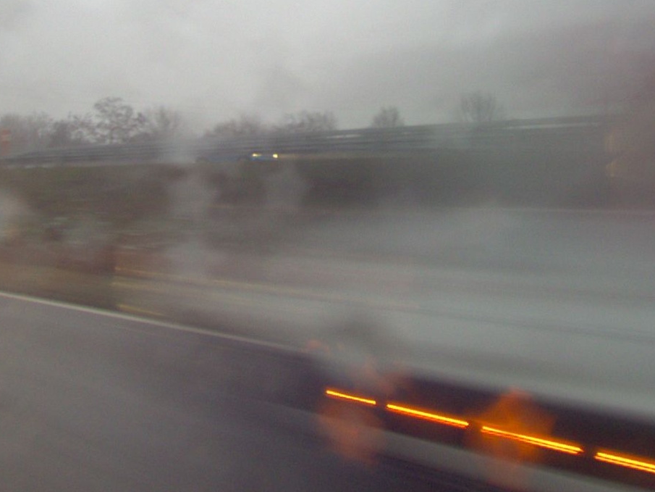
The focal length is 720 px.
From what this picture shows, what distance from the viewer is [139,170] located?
26.4 m

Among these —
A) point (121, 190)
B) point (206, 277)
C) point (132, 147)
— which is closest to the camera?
point (206, 277)

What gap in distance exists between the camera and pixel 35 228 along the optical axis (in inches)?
1021

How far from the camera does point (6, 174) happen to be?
1245 inches

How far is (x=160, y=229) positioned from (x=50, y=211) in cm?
723

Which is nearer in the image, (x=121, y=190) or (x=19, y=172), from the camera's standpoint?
(x=121, y=190)

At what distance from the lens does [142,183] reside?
992 inches

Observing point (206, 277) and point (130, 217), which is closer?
point (206, 277)

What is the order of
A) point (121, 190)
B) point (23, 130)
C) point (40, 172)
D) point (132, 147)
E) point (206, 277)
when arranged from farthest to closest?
1. point (23, 130)
2. point (40, 172)
3. point (132, 147)
4. point (121, 190)
5. point (206, 277)

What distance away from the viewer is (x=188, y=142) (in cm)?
2565

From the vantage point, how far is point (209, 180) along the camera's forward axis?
23.4 meters

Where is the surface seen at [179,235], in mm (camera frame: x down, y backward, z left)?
(-316, -21571, 4553)

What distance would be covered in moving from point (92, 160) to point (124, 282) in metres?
18.2

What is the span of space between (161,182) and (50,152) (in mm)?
9667

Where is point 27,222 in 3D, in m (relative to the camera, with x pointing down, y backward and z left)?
(-0.83, -26.77, 11.65)

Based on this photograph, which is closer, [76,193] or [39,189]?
[76,193]

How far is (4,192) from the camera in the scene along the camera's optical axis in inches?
1174

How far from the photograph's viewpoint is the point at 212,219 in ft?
70.9

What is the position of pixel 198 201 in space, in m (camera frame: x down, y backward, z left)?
(-1.37, -22.66, 4.16)

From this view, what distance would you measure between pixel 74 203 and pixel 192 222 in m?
6.96

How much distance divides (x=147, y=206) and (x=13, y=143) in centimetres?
1542

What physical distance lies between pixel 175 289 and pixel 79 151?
61.2 feet

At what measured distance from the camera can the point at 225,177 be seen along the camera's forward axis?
23066 mm
